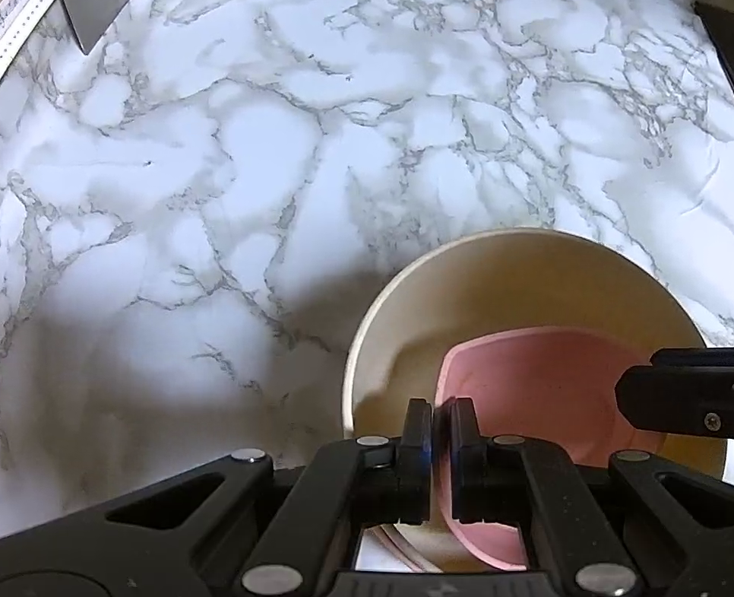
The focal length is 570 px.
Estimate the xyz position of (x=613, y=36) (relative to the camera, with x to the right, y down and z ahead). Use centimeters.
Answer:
(18.3, -20.0, 36.8)

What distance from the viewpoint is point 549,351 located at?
0.570ft

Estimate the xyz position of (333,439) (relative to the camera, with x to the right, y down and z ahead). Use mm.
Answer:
(-15, 58, 231)

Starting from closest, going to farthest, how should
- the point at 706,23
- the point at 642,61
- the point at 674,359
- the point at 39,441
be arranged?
the point at 674,359
the point at 39,441
the point at 642,61
the point at 706,23

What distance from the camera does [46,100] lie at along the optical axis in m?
0.306

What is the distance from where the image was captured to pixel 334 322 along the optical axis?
25.4cm

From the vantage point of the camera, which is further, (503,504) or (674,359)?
(674,359)

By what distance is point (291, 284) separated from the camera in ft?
0.861

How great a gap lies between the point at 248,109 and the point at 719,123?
0.320 meters

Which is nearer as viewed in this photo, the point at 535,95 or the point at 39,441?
the point at 39,441

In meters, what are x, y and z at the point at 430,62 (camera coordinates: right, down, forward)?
(0.037, -0.149, 0.336)

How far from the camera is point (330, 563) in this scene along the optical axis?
67 millimetres

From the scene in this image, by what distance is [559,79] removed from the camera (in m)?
0.339

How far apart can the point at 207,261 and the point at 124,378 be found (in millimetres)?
68

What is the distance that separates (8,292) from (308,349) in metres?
0.163

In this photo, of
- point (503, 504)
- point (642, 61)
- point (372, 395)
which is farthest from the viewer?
point (642, 61)

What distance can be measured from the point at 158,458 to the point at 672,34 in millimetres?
468

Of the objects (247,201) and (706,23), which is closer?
(247,201)

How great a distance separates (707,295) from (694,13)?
0.309m

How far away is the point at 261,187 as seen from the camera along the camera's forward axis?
0.939 feet

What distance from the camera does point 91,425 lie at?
8.93 inches

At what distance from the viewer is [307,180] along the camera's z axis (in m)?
0.290

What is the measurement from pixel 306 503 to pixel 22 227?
0.269m
